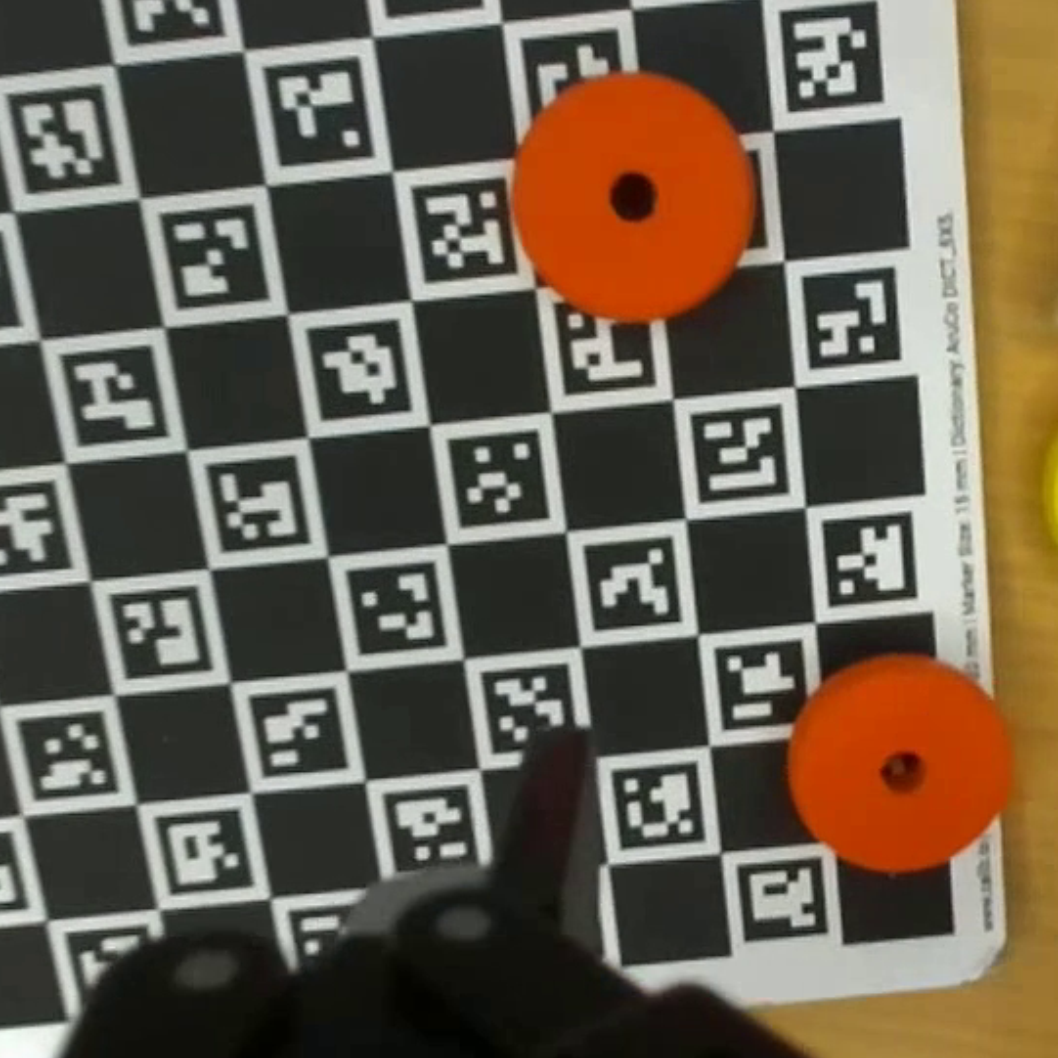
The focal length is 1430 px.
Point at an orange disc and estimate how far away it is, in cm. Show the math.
Pixel: (896, 744)
Opposite edges: (789, 763), (1012, 763)
Size in pixels = 1012 - 789 = 223 px
Actual size ≈ 3.7 cm
Distance = focal length * actual size / size in pixels = 1430 * 3.7 / 223 = 23.7 cm
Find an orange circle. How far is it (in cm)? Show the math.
Pixel: (636, 245)
Opposite edges: (634, 73), (634, 321)
Size in pixels = 321 - 73 = 248 px
Actual size ≈ 3.6 cm
Distance = focal length * actual size / size in pixels = 1430 * 3.6 / 248 = 20.8 cm
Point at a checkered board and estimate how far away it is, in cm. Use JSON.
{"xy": [253, 513], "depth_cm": 23.8}
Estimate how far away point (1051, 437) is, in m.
0.242
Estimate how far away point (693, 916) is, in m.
0.255
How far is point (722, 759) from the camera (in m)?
0.248
